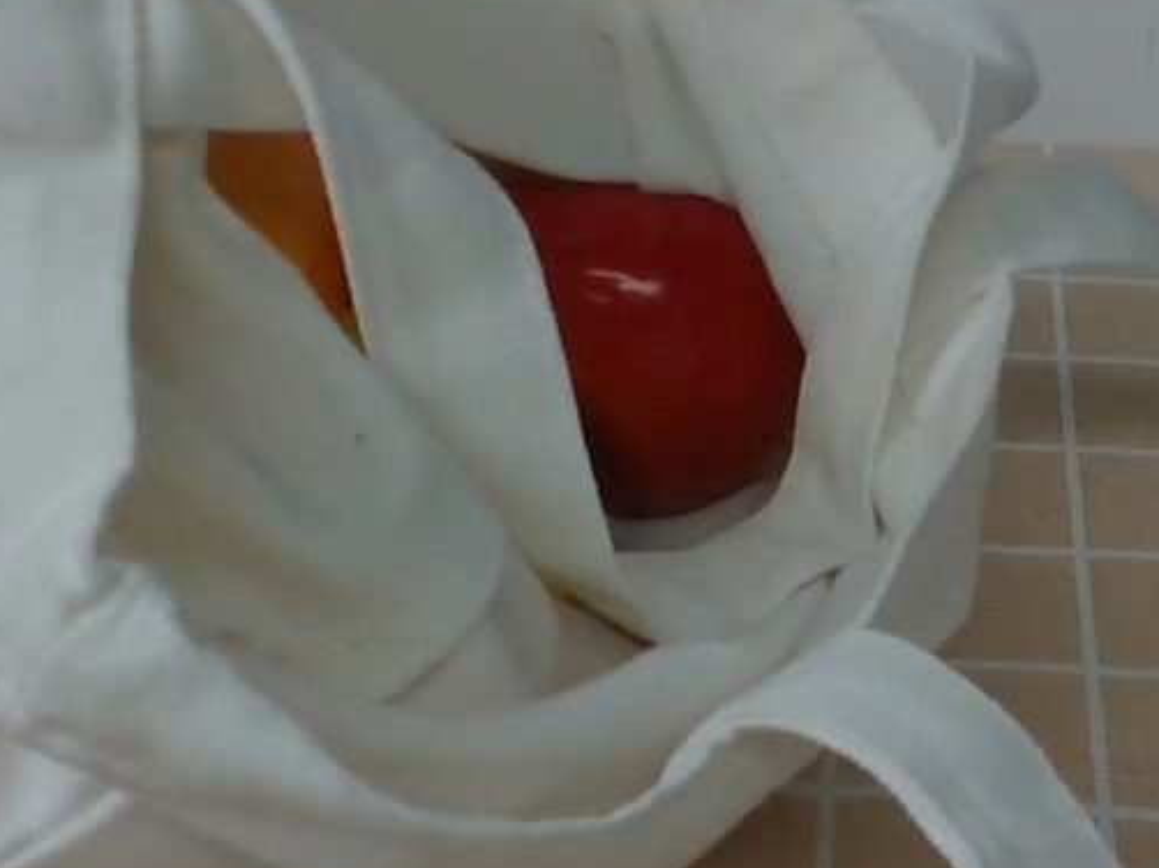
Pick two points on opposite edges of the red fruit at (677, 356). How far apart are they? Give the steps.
Actual size ~ 6.3 cm
Opposite edges: (616, 186), (728, 495)
Size in the image = sqrt((728 - 616)**2 + (495 - 186)**2) = 329 px
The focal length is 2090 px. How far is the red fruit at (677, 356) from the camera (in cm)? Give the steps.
Depth = focal length * actual size / size in the image = 2090 * 6.3 / 329 = 40.0 cm
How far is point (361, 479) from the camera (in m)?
0.297
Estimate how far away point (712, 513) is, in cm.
40.9
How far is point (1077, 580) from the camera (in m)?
0.439
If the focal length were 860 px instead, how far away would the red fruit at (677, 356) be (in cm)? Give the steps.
Depth = focal length * actual size / size in the image = 860 * 6.3 / 329 = 16.5 cm
